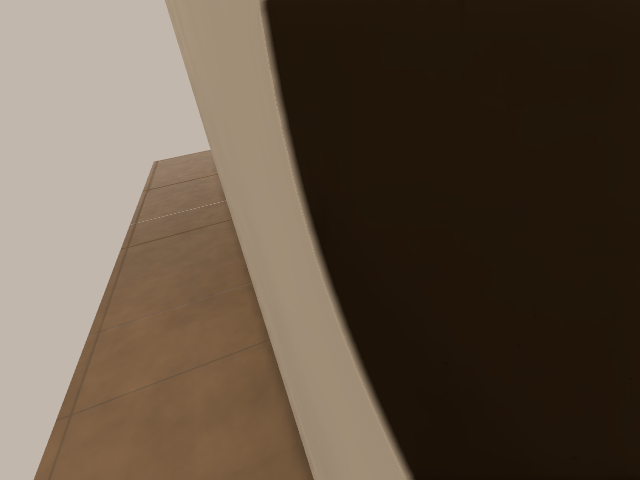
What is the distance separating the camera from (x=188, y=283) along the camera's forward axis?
1.419 meters

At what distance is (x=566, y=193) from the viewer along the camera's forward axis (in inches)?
3.19

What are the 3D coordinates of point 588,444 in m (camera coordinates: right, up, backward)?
(0.085, -0.065, -0.097)

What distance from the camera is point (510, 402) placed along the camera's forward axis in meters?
0.125

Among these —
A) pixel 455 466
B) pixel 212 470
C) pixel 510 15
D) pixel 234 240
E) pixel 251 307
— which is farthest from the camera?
pixel 234 240

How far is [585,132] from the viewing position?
0.073 m

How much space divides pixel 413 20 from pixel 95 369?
1.350 meters

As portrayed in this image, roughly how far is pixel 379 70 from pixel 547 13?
0.079 meters

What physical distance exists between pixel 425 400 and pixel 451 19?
20.7cm

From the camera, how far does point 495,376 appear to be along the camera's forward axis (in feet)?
0.424

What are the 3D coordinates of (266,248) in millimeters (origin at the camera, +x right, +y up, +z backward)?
(-10, -2, -57)

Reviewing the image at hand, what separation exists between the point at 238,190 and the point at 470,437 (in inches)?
6.84

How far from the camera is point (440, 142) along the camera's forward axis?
12.0cm

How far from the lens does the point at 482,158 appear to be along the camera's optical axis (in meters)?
0.103

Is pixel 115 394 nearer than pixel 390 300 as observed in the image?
No

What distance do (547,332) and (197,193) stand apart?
262.0cm

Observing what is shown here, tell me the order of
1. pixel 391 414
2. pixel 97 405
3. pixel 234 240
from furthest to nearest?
pixel 234 240 > pixel 97 405 > pixel 391 414

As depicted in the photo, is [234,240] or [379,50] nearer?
[379,50]

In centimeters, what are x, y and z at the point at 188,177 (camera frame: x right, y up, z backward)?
(-123.9, 58.9, -287.0)

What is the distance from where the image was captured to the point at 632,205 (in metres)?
0.069

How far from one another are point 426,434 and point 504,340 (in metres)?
0.140

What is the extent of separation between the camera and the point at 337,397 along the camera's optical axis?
29 mm

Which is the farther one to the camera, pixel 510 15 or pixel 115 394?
pixel 115 394
